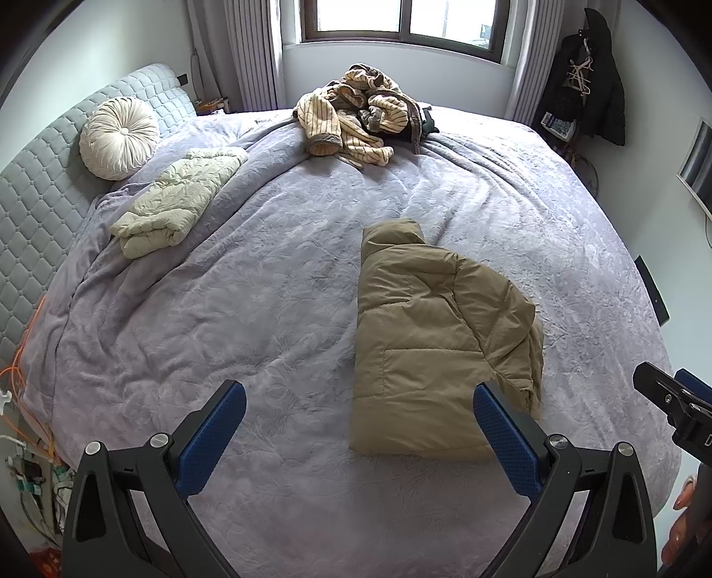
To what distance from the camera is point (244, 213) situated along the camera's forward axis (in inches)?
27.82

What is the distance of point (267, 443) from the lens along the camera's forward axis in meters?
0.37

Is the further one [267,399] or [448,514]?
[267,399]

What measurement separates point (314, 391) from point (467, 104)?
2.06 meters

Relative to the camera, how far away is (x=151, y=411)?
0.37 m

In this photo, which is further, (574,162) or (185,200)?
(574,162)

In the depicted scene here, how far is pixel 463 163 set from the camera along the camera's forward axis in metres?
0.85

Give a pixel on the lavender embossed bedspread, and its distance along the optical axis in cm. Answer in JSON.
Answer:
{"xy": [267, 311], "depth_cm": 52.7}

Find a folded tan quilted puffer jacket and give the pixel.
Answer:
(441,347)

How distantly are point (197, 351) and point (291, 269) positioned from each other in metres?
0.27

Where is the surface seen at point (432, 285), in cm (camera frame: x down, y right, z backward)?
(-2.2, 9.8, -36.1)

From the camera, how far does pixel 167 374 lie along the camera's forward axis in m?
0.42

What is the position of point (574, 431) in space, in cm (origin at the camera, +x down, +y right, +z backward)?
(23.5, 39.2, -34.3)

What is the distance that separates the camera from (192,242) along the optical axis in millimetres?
642

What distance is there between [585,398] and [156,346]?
86.2 cm

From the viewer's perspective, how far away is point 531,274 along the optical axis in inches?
22.30

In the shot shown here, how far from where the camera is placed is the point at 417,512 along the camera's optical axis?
1.034 ft

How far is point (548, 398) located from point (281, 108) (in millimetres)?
2155

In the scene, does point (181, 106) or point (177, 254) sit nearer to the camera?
point (177, 254)
